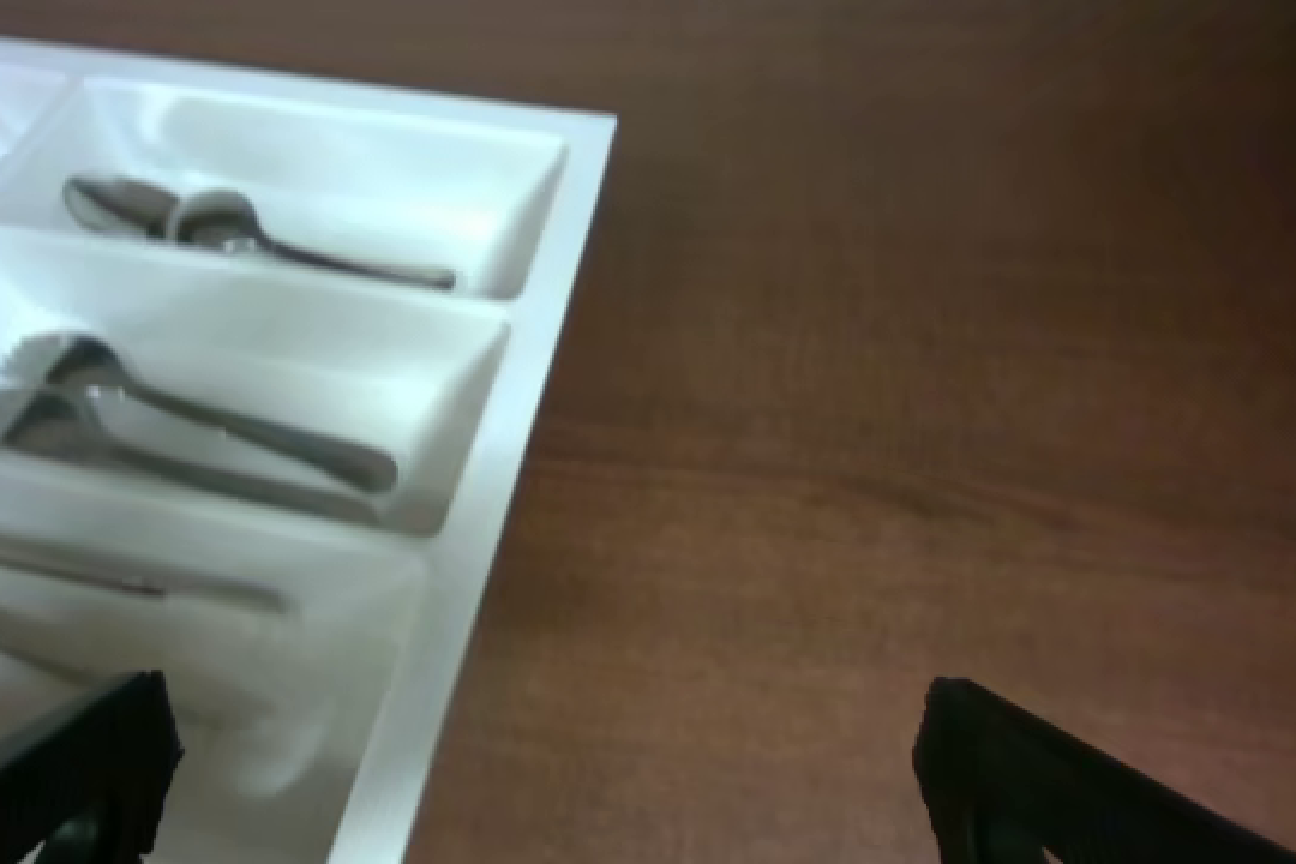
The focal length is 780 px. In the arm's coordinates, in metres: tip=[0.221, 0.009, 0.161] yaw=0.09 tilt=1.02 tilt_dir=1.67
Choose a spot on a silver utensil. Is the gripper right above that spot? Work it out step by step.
Silver utensil: at (56, 358)
Spot straight below the gripper: (541, 855)
Error right in the picture: about -0.208 m
Error up in the picture: about 0.181 m
Picture right, in the arm's axes = (cos(yaw), sin(yaw)) = (cos(0.09), sin(0.09)) = (0.996, 0.090)
Picture up, in the arm's axes = (-sin(yaw), cos(yaw)) = (-0.090, 0.996)
Move = error right * picture right + error up * picture up = -0.208 * (0.996, 0.090) + 0.181 * (-0.090, 0.996) = (-0.223, 0.162) m
Target = tip + move = (0.221, 0.009) + (-0.223, 0.162) = (-0.002, 0.171) m
Length of the move = sqrt((-0.223)^2 + 0.162^2) = 0.276 m
Lined up (within 0.02 m)? 0.276 >= 0.02, so no
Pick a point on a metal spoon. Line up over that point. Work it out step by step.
Metal spoon: at (212, 224)
Spot straight below the gripper: (541, 855)
Error right in the picture: about -0.159 m
Error up in the picture: about 0.260 m
Picture right, in the arm's axes = (cos(yaw), sin(yaw)) = (cos(0.09), sin(0.09)) = (0.996, 0.090)
Picture up, in the arm's axes = (-sin(yaw), cos(yaw)) = (-0.090, 0.996)
Move = error right * picture right + error up * picture up = -0.159 * (0.996, 0.090) + 0.260 * (-0.090, 0.996) = (-0.182, 0.245) m
Target = tip + move = (0.221, 0.009) + (-0.182, 0.245) = (0.039, 0.254) m
Length of the move = sqrt((-0.182)^2 + 0.245^2) = 0.305 m
Already lined up (within 0.02 m)? 0.305 >= 0.02, so no
